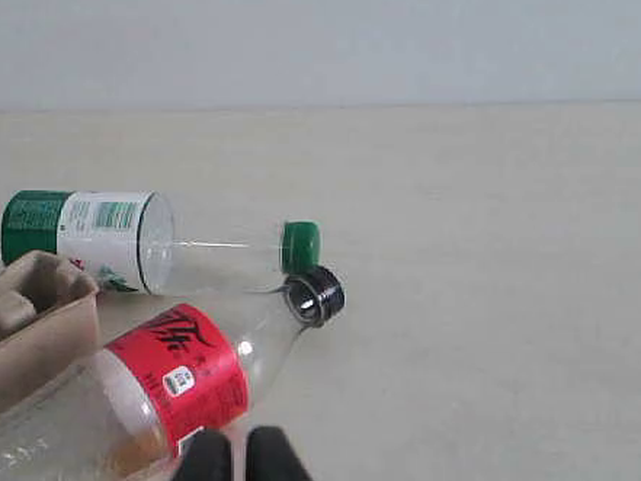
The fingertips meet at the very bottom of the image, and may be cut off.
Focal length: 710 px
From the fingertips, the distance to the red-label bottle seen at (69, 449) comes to 20.3 centimetres.
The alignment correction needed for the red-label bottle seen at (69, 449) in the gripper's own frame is 7.0 centimetres to the left and 10.0 centimetres down.
